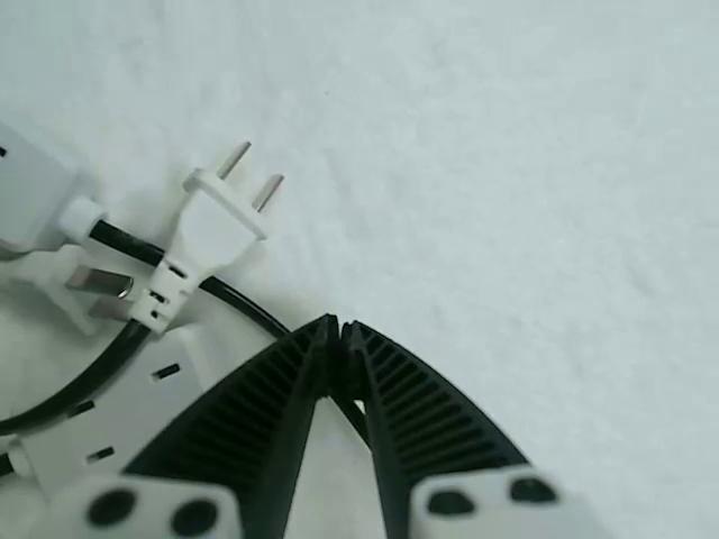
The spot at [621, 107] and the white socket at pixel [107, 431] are 6.4 in apart.
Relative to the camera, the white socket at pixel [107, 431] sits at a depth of 4.8 in.
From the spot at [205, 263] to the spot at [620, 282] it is 4.5 in.
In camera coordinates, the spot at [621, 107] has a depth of 5.8 in.
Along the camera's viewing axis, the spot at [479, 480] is 3.1 in out.
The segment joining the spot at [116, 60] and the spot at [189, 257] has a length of 2.5 in.
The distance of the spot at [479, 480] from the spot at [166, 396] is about 3.2 in.
